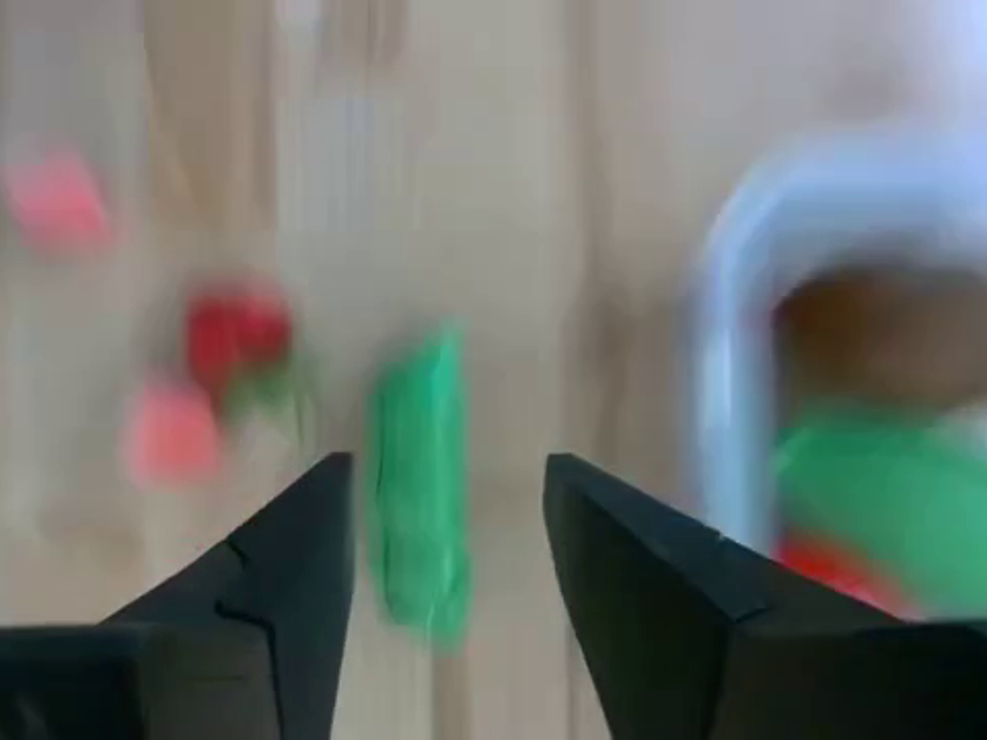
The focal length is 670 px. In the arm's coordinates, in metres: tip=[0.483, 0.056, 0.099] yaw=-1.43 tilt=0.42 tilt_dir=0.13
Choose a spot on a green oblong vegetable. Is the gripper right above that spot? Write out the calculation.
Green oblong vegetable: at (418, 484)
Where the gripper would land: (442, 455)
Offset right in the image ≈ -0.007 m
Offset up in the image ≈ -0.008 m
Image right, in the arm's axes = (cos(yaw), sin(yaw)) = (cos(-1.43), sin(-1.43)) = (0.140, -0.990)
Image up, in the arm's axes = (-sin(yaw), cos(yaw)) = (0.990, 0.140)
Move = offset right * image right + offset up * image up = -0.007 * (0.140, -0.990) + (-0.008) * (0.990, 0.140) = (-0.009, 0.006) m
Target = tip + move = (0.483, 0.056) + (-0.009, 0.006) = (0.474, 0.062) m
Distance to move = sqrt((-0.009)^2 + 0.006^2) = 0.011 m
Lined up (within 0.02 m)? 0.011 < 0.02, so yes
